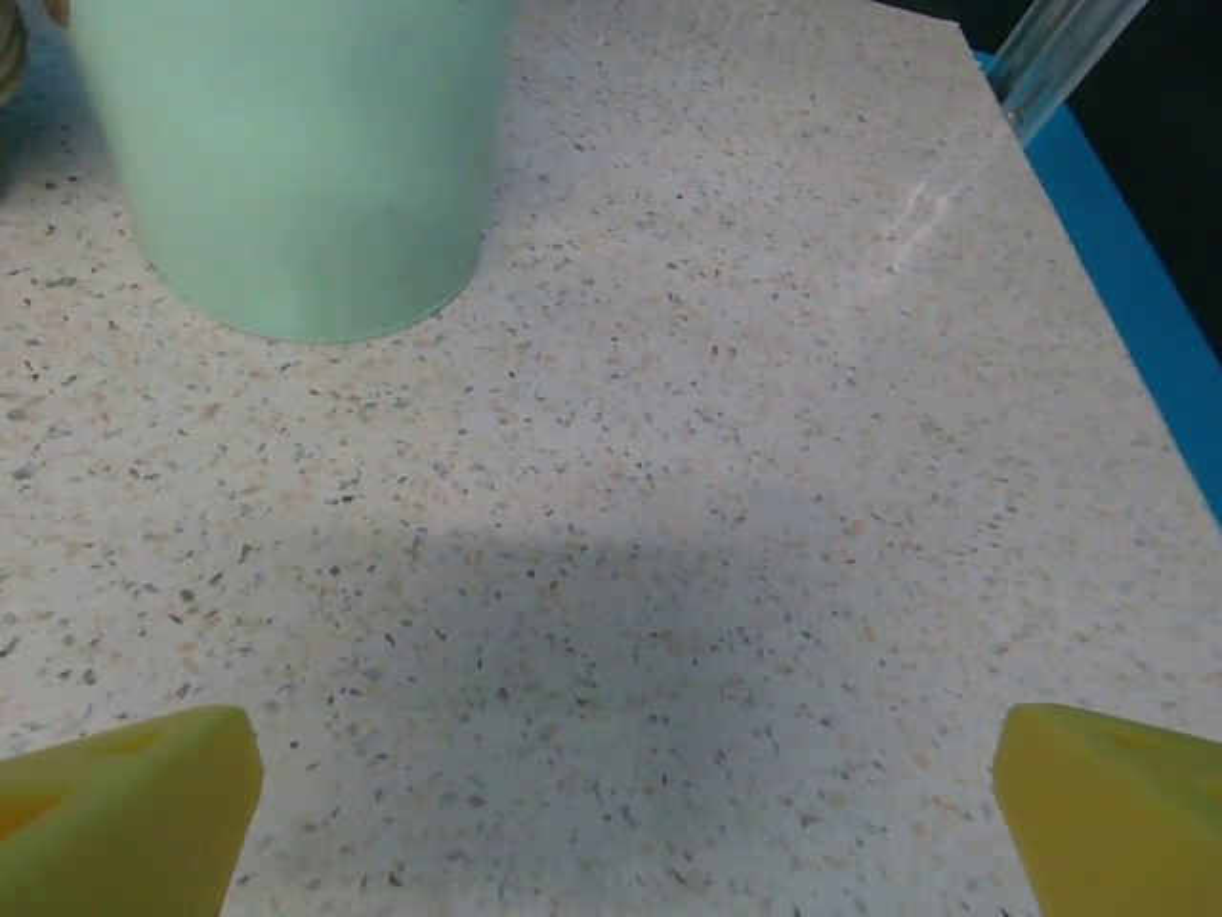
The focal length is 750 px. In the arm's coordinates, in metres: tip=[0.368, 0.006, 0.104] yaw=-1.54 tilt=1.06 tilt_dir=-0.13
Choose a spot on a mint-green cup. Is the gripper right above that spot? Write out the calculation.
Mint-green cup: pixel (308, 155)
Going straight down, the gripper lands at: (515, 833)
Error right in the picture ≈ -0.066 m
Error up in the picture ≈ 0.126 m
Picture right, in the arm's axes = (cos(yaw), sin(yaw)) = (cos(-1.54), sin(-1.54)) = (0.031, -1.000)
Picture up, in the arm's axes = (-sin(yaw), cos(yaw)) = (1.000, 0.031)
Move = error right · picture right + error up · picture up = -0.066 · (0.031, -1.000) + 0.126 · (1.000, 0.031) = (0.124, 0.070) m
Goal = tip + move = (0.368, 0.006) + (0.124, 0.070) = (0.492, 0.076) m
Length of the move = √(0.124² + 0.070²) = 0.142 m
Lined up (within 0.02 m)? 0.142 ≥ 0.02, so no
